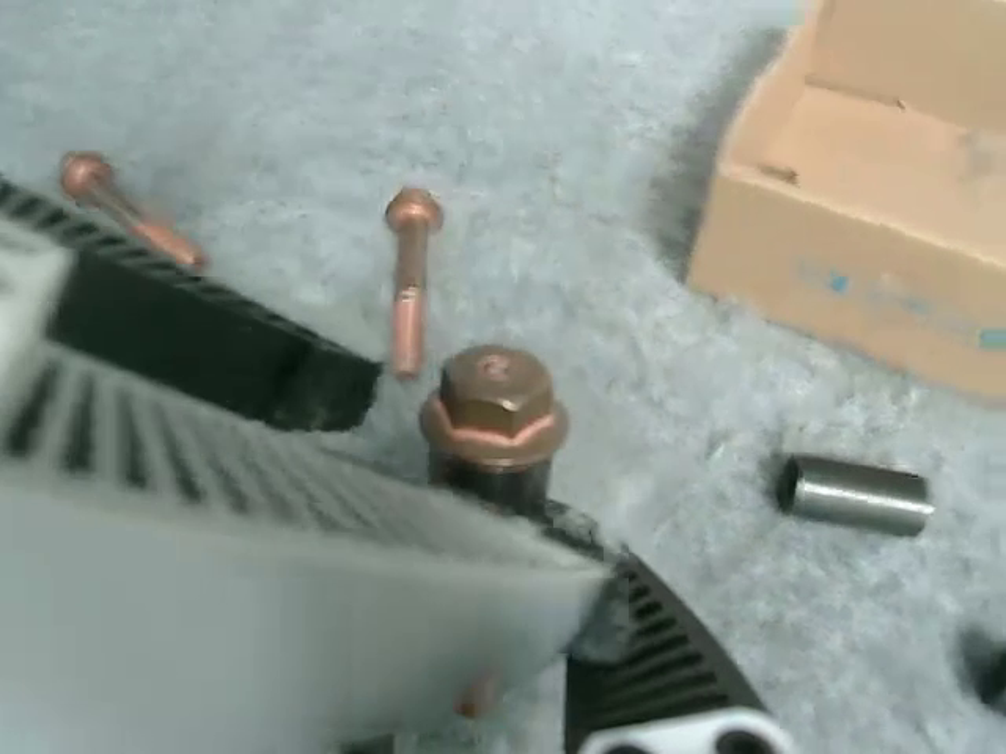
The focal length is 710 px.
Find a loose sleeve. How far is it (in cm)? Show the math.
Location: (857, 492)
Edges: (849, 525), (861, 463)
Apparent size = sqrt((861 - 849)^2 + (525 - 463)^2) = 63 px
Real size: about 1.7 cm
Distance from the camera = focal length * real size / apparent size = 710 * 1.7 / 63 = 19.2 cm
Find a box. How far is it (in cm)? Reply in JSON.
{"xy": [881, 267], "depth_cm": 20.6}
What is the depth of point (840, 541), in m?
0.196
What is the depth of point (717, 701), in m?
0.079
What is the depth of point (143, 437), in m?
0.051
